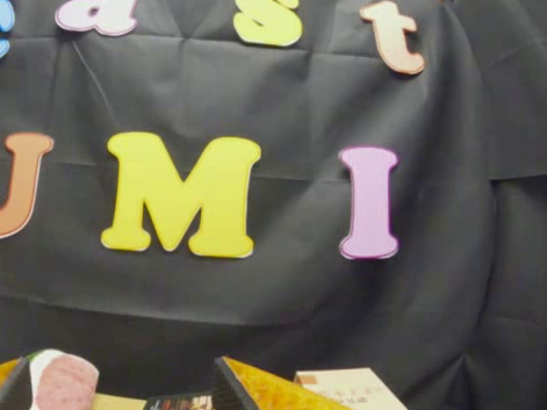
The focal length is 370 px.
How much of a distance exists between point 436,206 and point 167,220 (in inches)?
27.46

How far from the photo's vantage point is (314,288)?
0.862m

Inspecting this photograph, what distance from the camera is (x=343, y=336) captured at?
0.881 m

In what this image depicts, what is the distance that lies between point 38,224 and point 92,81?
0.443 meters

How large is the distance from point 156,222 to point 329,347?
21.98 inches

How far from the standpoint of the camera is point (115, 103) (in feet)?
2.721

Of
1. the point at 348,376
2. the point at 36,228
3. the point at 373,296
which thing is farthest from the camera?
the point at 373,296

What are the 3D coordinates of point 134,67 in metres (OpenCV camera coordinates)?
(-0.331, -0.403, 0.844)

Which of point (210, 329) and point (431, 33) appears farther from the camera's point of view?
point (431, 33)

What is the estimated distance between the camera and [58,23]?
82.3cm

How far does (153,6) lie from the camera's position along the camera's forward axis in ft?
2.888

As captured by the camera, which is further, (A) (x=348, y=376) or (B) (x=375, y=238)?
(B) (x=375, y=238)

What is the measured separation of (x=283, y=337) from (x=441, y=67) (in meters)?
0.943

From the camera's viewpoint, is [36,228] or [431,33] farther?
[431,33]

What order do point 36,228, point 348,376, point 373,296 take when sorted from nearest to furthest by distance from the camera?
point 348,376 < point 36,228 < point 373,296

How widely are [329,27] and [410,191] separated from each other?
550 mm

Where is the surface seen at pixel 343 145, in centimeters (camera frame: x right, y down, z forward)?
(18.2, -16.3, 92.1)

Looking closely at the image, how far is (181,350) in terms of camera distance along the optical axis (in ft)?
2.577

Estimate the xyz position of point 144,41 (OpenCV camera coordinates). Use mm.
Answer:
(-308, -500, 859)

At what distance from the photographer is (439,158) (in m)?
0.952

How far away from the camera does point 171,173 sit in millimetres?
833

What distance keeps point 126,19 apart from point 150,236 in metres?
0.687

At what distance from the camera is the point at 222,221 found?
2.770 feet
